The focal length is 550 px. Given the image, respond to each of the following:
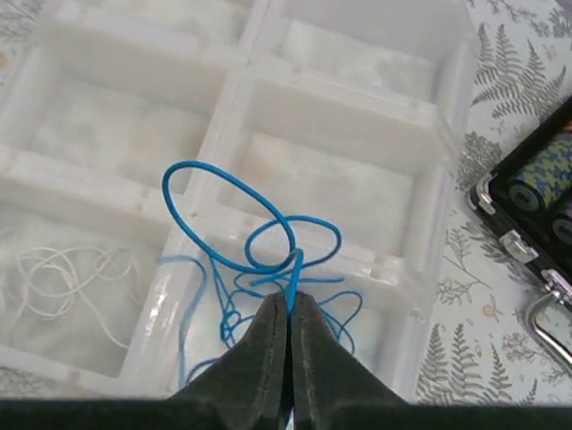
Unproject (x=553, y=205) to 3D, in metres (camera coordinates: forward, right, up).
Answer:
(0.431, 0.213, 0.008)

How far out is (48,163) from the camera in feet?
1.175

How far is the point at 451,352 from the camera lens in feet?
1.376

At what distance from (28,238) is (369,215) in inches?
10.50

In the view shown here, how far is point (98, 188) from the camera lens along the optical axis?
0.355 metres

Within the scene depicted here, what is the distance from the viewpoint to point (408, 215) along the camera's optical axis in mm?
450

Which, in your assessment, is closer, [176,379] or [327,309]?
[176,379]

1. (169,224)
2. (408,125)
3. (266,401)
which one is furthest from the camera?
(408,125)

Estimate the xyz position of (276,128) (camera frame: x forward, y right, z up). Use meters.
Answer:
(0.451, -0.008, 0.070)

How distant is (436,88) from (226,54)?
199 millimetres

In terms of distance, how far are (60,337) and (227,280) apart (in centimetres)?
12.8

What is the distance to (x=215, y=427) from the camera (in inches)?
1.57

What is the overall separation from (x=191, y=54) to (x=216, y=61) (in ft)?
0.061

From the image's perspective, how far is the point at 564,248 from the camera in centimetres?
41.9

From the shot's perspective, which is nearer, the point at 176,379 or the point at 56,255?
the point at 176,379

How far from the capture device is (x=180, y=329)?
0.348m

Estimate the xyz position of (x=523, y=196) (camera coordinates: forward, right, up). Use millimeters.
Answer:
(435, 191, 14)

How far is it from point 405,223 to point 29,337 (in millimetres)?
300

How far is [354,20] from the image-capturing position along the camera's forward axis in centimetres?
48.4

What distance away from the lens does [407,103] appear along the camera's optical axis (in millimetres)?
398

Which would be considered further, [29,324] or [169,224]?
[29,324]

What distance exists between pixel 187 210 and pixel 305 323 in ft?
0.821

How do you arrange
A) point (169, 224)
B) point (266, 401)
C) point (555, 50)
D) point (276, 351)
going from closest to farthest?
point (266, 401), point (276, 351), point (169, 224), point (555, 50)
